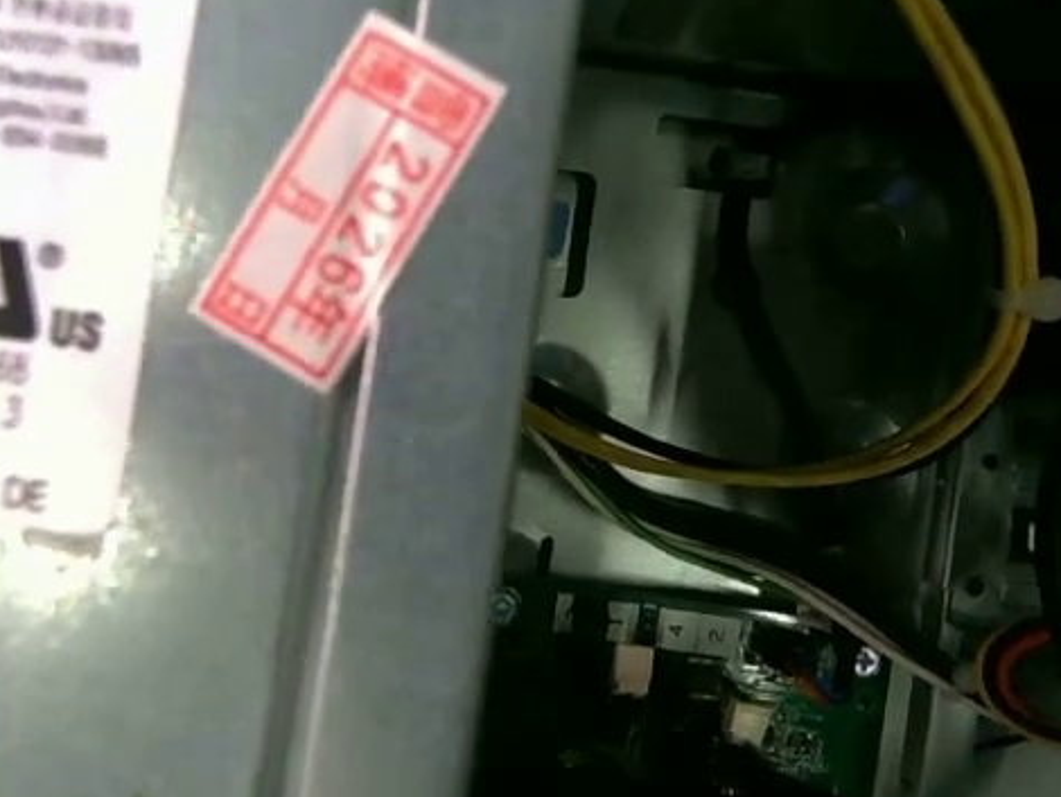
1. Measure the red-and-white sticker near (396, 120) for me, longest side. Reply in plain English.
In real life, the red-and-white sticker near (396, 120) is about 15mm long.
